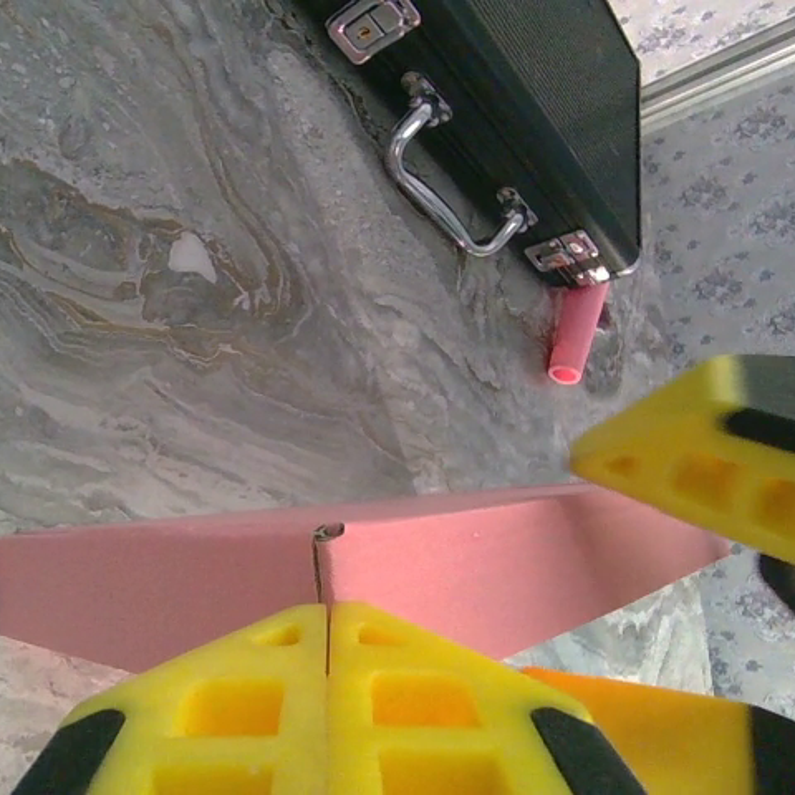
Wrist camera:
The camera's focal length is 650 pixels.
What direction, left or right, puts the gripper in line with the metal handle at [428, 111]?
Right
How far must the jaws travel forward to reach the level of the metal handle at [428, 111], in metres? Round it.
0.29m
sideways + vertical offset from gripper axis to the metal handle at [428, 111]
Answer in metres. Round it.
Right: 0.05m, then up: 0.06m
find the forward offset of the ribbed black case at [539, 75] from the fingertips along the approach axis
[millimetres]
325mm
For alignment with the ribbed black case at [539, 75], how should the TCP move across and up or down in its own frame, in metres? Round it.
Right: 0.12m, then up: 0.08m
